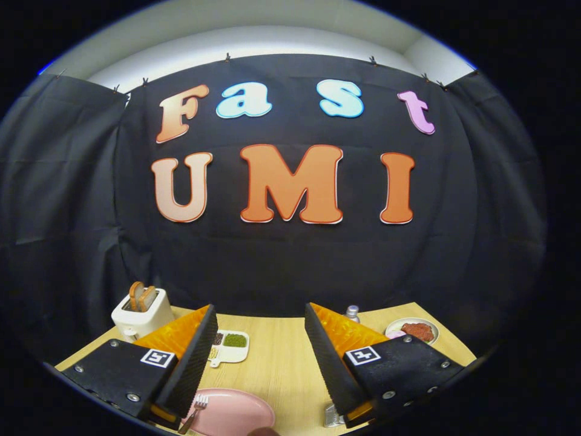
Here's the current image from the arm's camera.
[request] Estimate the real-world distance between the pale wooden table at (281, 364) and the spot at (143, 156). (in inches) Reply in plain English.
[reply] The pale wooden table at (281, 364) and the spot at (143, 156) are 41.3 inches apart.
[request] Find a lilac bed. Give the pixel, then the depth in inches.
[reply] I don't see the lilac bed anywhere in the frame.
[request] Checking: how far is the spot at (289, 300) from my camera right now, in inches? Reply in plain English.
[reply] The z-distance from the camera to the spot at (289, 300) is 29.1 inches.
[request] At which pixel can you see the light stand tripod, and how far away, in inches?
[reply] I can't tell, because I don't see any light stand tripod.
